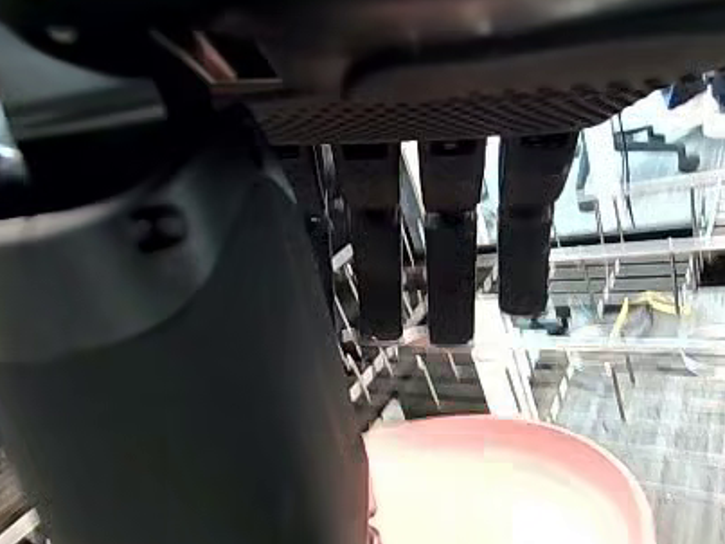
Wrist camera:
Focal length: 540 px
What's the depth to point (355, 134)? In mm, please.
approximately 84 millimeters
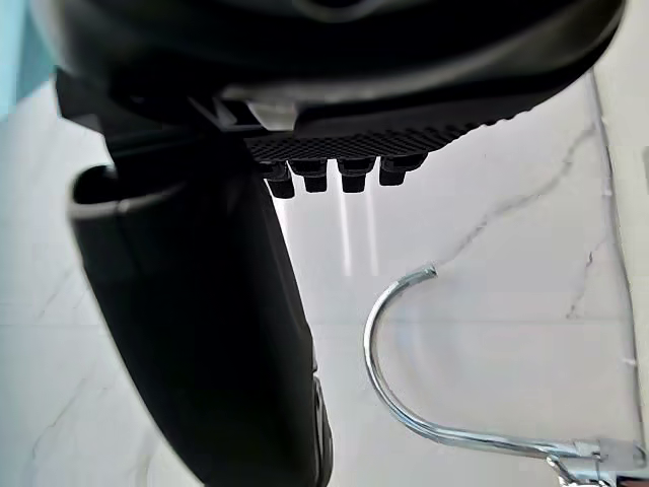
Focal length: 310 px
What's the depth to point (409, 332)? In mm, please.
approximately 452 millimeters
